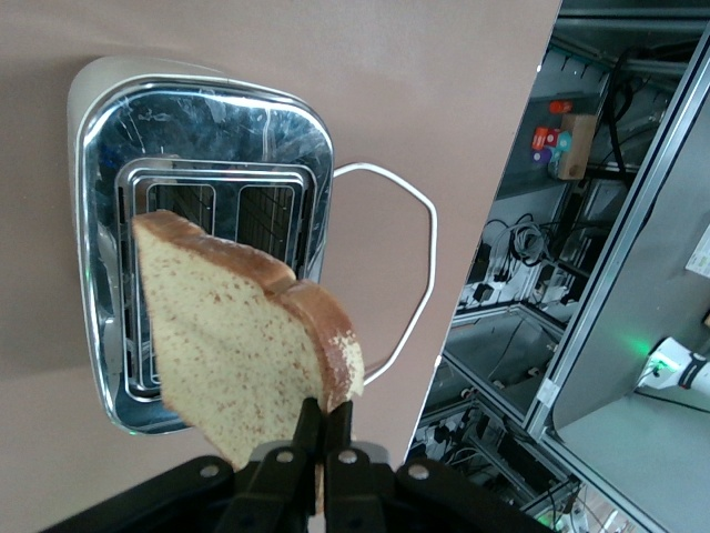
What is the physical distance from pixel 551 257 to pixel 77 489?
2145 mm

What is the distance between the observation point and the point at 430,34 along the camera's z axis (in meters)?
0.50

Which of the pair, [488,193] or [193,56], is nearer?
[193,56]

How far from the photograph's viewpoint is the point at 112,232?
235 millimetres

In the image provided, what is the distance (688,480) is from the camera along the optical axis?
134.3 cm

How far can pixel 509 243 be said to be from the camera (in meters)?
1.96

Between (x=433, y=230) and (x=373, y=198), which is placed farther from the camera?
(x=433, y=230)

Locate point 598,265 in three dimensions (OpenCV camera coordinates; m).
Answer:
(0.656, -0.007, 1.163)

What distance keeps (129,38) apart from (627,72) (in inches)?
83.49

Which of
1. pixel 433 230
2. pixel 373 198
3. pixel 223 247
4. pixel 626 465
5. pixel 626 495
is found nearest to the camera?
pixel 223 247

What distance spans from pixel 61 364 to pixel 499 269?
1.86 m

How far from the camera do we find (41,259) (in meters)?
0.38

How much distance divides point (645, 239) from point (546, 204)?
90.7 cm

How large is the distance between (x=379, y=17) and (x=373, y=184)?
0.609 feet

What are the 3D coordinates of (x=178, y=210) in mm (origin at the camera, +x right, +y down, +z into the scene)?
(-116, -37, 276)

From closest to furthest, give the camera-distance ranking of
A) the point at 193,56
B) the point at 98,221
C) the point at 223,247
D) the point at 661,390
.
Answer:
the point at 223,247 < the point at 98,221 < the point at 193,56 < the point at 661,390

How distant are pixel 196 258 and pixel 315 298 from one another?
5.6cm

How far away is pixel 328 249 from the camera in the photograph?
1.813 ft

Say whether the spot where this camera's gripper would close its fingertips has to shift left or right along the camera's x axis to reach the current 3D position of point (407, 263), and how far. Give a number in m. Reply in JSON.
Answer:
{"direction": "right", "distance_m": 0.085}

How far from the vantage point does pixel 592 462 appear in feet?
4.46

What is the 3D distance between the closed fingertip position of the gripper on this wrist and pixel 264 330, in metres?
0.04

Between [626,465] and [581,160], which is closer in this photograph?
[626,465]

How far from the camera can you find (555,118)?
1.75m

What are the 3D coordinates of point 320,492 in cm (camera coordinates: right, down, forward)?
(-1.2, 7.1, 13.6)

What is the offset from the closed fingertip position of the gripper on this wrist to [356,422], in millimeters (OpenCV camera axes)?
(9, 210, 586)

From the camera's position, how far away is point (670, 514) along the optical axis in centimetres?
122.8

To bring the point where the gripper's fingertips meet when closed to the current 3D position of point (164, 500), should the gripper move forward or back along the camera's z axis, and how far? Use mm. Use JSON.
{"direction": "back", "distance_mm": 66}
